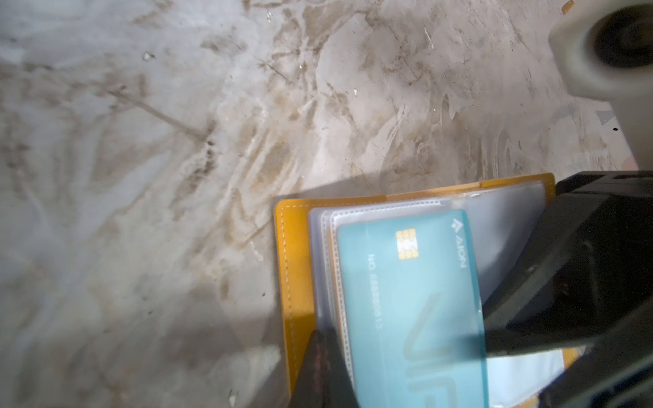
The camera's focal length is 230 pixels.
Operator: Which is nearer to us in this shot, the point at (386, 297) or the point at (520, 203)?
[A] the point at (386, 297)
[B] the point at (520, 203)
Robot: [A]
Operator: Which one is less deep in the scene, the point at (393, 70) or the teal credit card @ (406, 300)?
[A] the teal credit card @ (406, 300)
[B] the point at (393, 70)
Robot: [A]
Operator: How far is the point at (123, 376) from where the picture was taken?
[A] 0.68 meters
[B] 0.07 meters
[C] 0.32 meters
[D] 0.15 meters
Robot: [B]
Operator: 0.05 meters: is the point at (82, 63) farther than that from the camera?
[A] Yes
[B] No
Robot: [A]
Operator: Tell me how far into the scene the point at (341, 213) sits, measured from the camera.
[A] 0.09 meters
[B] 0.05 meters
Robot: [A]
